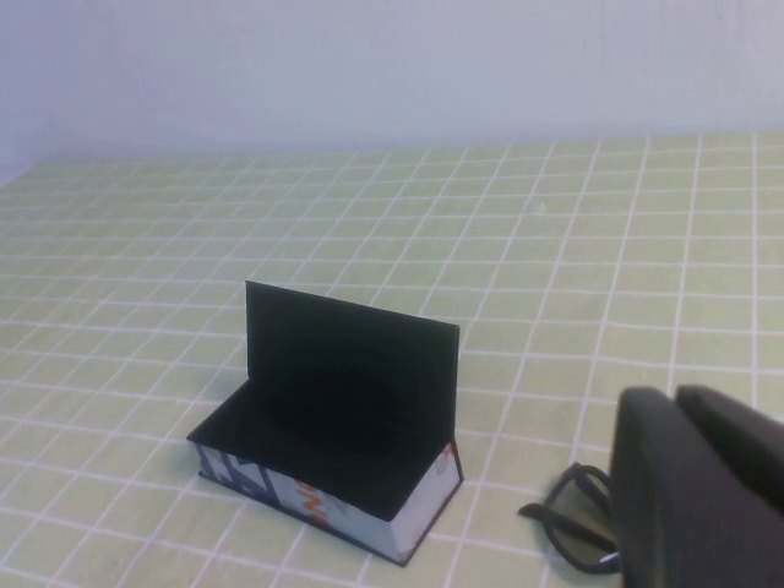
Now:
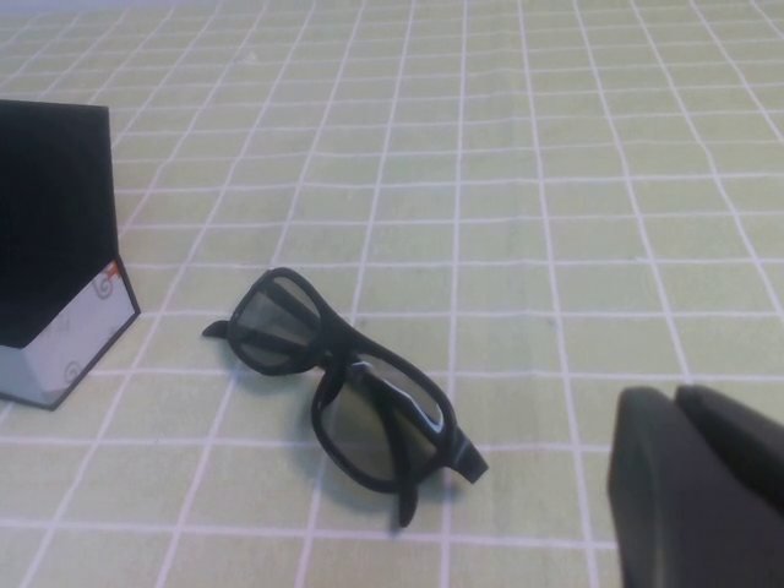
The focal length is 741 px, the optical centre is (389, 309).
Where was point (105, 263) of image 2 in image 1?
[444, 446]
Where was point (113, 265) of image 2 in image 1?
[449, 445]
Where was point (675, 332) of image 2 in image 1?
out of view
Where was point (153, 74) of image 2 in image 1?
[455, 223]
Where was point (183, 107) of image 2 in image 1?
[483, 261]
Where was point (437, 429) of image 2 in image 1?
out of view
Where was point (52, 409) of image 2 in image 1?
[402, 566]
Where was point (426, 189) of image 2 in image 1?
[722, 374]
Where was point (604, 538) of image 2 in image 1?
out of view
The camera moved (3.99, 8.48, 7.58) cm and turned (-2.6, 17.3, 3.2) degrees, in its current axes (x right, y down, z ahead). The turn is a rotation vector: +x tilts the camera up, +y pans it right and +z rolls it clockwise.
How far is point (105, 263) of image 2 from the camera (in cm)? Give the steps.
In image 1: (444, 446)
Lens distortion: small
Corrected for the turn = (444, 446) rotated by (2.6, -17.3, -3.2) degrees = (225, 417)
Parallax in y = 417 - 263 = 154 px
Pixels from centre = 417 - 309 = 108 px
Depth = (focal length · move down - pixels from centre · move ahead) / parallax = (741 · 8.48 - 108 · 7.58) / 154 = (6283.68 - 818.64) / 154 = 5465.04 / 154 = 35.5 cm
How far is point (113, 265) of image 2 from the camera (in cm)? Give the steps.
In image 1: (449, 445)
Lens distortion: small
Corrected for the turn = (449, 445) rotated by (2.6, -17.3, -3.2) degrees = (230, 415)
Parallax in y = 415 - 265 = 150 px
Pixels from centre = 415 - 309 = 106 px
Depth = (focal length · move down - pixels from centre · move ahead) / parallax = (741 · 8.48 - 106 · 7.58) / 150 = (6283.68 - 803.48) / 150 = 5480.2 / 150 = 36.5 cm
